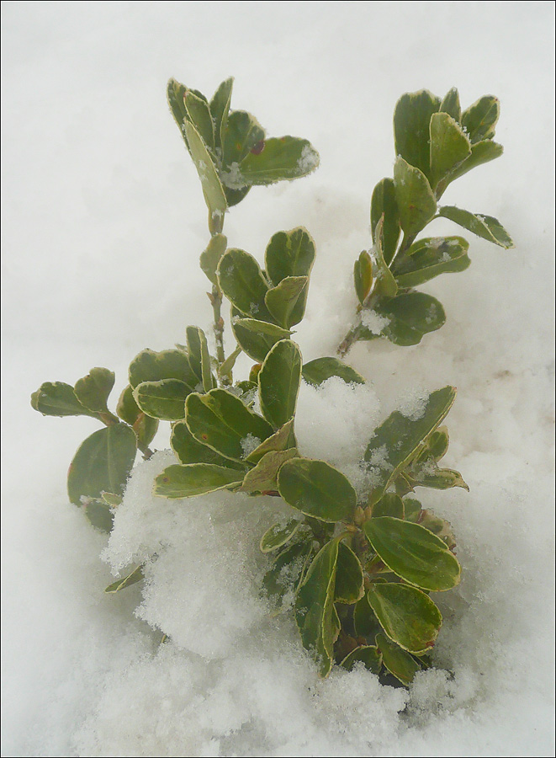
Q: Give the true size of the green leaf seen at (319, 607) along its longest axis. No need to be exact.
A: Roughly 39 millimetres.
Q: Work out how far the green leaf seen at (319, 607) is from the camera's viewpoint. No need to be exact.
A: Roughly 216 millimetres.
